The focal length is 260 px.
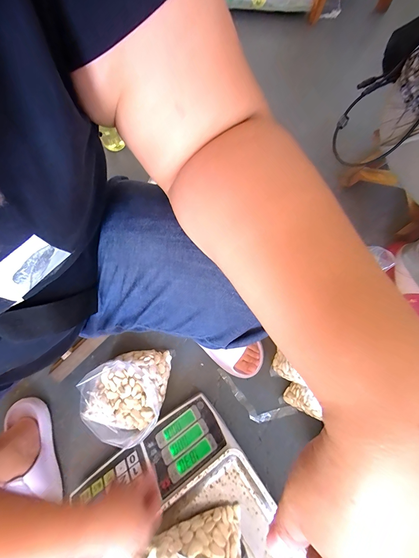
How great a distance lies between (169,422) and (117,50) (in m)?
0.58

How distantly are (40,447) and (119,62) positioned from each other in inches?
25.98

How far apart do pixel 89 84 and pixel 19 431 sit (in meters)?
0.62

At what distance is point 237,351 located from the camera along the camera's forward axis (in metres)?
0.57

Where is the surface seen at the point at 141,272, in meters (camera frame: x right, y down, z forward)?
(-0.067, -0.006, 0.252)

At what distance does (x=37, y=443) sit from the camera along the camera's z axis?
0.52m

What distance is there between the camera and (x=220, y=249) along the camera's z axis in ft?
0.55

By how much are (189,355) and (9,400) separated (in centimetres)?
40.5

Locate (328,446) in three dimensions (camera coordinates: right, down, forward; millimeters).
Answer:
(46, 65, 99)

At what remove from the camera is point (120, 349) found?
60.9cm

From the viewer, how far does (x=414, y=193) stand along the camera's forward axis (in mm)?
500

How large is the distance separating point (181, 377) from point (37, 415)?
30.9 cm

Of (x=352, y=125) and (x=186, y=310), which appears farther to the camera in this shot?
(x=352, y=125)

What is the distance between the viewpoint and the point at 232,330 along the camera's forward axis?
24.4 centimetres

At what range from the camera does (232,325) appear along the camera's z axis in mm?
239

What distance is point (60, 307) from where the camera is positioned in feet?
0.82

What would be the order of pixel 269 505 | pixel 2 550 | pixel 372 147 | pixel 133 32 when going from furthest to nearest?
pixel 372 147
pixel 269 505
pixel 2 550
pixel 133 32

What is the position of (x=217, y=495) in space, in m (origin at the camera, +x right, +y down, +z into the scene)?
(0.013, 0.362, 0.429)

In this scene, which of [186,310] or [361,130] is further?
[361,130]

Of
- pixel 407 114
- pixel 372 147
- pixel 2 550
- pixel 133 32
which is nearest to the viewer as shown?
pixel 133 32

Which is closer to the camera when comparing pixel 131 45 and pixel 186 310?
pixel 131 45

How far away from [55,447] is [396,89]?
0.99 metres

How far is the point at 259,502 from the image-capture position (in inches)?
16.50
